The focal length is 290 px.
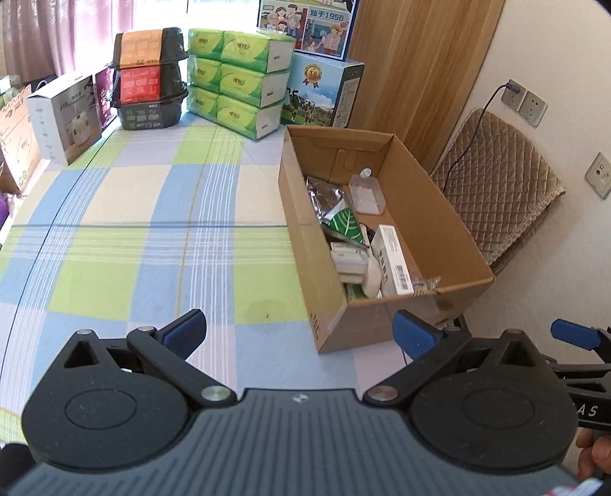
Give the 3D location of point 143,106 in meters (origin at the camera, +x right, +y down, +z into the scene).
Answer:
(-0.371, -0.325, 0.547)

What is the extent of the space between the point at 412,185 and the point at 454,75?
2.006 feet

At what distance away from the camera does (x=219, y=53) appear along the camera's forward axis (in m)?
0.52

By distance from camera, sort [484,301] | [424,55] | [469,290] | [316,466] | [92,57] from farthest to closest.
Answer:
[92,57]
[484,301]
[424,55]
[469,290]
[316,466]

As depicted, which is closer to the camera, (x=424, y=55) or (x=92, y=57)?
(x=424, y=55)

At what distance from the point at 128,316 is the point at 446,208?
18.63 inches

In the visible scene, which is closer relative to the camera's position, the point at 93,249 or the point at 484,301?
the point at 93,249

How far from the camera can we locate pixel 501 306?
2.393 feet

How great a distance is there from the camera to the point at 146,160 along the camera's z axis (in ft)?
1.75

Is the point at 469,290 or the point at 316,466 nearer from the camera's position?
the point at 316,466

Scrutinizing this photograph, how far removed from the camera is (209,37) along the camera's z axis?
50.5 cm

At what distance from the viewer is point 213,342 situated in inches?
12.84

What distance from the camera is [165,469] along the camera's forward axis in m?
0.04

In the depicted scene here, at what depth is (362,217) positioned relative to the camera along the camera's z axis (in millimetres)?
516

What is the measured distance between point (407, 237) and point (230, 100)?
0.49 m

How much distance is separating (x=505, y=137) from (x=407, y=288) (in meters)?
0.66

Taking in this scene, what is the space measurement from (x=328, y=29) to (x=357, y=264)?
53.4 centimetres

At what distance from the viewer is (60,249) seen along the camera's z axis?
0.36m

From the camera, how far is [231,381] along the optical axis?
0.30 meters

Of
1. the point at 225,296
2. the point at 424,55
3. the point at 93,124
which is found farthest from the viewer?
the point at 424,55

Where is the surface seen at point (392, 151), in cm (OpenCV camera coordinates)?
(17.7, -17.6, 50.5)

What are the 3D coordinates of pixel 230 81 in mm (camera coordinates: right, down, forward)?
(-158, -368, 558)

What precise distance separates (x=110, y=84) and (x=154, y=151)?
0.871ft
